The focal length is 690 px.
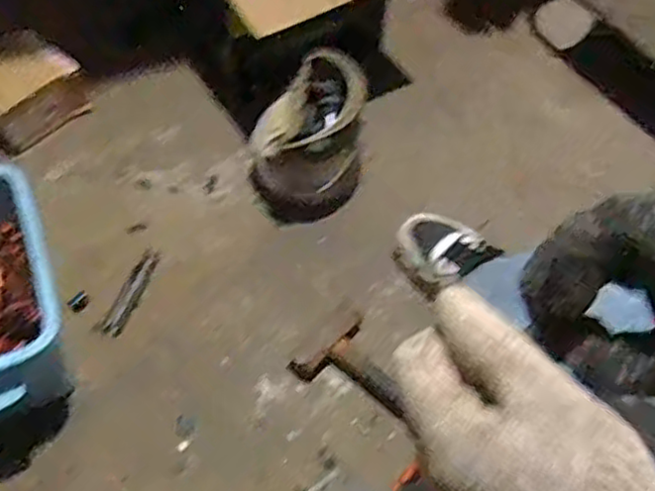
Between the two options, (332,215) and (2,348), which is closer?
(2,348)

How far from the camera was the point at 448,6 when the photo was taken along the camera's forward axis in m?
1.15

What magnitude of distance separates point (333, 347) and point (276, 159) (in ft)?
0.87

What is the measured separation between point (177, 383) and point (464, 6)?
2.543 feet

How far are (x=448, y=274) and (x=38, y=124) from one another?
630 mm

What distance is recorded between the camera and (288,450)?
2.602 feet

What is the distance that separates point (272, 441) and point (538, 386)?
1.922ft

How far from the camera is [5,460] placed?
2.560 feet

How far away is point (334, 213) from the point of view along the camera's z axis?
3.131ft

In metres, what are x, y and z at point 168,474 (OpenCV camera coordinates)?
(-0.179, 0.259, 0.777)

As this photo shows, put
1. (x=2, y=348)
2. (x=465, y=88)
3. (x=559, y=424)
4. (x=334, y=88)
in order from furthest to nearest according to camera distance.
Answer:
(x=465, y=88) > (x=334, y=88) > (x=2, y=348) > (x=559, y=424)

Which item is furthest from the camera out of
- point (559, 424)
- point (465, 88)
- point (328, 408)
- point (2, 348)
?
point (465, 88)

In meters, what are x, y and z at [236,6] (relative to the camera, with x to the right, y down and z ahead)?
(-0.115, -0.302, 0.868)

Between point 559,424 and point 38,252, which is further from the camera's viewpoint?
point 38,252

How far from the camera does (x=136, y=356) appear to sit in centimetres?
84.4

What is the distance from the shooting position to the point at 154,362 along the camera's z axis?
843 millimetres

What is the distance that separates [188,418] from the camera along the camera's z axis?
31.88 inches

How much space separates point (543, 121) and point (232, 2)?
0.48m

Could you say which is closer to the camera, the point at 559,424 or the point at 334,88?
the point at 559,424

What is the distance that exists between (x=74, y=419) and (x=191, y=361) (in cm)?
14.8

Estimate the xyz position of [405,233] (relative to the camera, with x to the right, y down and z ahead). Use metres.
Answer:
(0.102, -0.016, 0.898)

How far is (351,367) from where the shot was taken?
0.84 meters

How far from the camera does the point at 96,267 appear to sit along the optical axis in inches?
35.00
